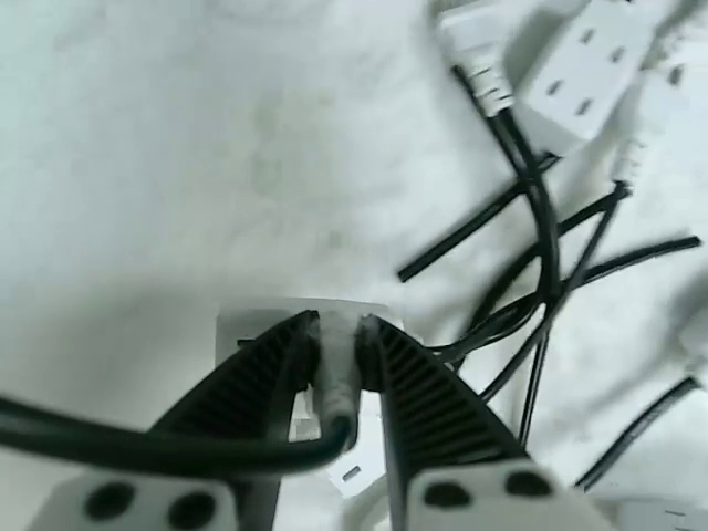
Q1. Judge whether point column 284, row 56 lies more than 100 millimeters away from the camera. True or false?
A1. True.

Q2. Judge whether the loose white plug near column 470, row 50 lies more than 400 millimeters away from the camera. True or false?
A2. False.

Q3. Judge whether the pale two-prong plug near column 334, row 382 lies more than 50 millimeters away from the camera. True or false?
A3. True.

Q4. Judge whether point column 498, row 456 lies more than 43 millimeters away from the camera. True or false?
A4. True.

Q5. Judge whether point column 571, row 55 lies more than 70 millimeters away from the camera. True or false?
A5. True.

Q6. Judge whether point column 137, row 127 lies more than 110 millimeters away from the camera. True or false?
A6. True.

